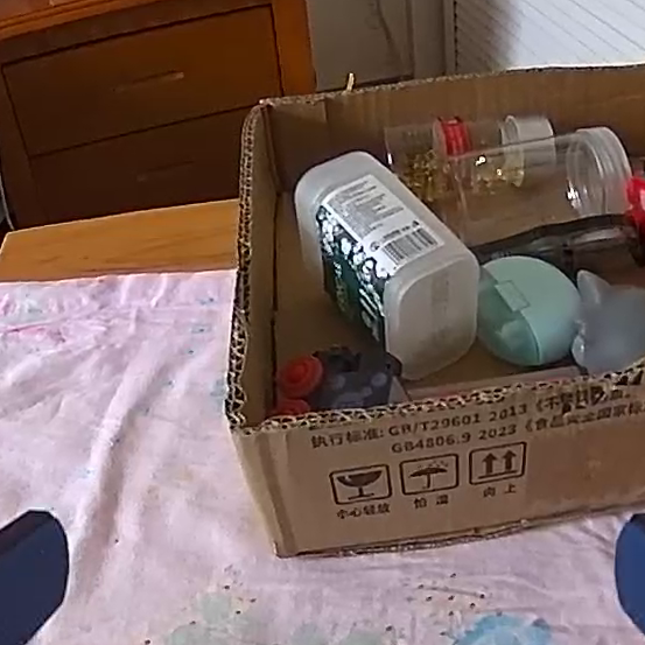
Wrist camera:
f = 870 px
Input: A laser rangefinder at the camera fires one pulse that strikes both the small toy at [336, 379] and the nightstand at [144, 47]. Does the reflection off the small toy at [336, 379] come back earlier?
Output: yes
Input: Splitting the picture with one vertical line so the small toy at [336, 379] and the nightstand at [144, 47] land on different sides, which side gets the small toy at [336, 379]: right or left?
Output: right
Input: Suppose the image is rotated so its right edge becomes the top edge. Would the small toy at [336, 379] be below or above the nightstand at [144, 47]?
Output: above
Input: Someone says the small toy at [336, 379] is nearer to the camera than the nightstand at [144, 47]. Are they right?
Output: yes
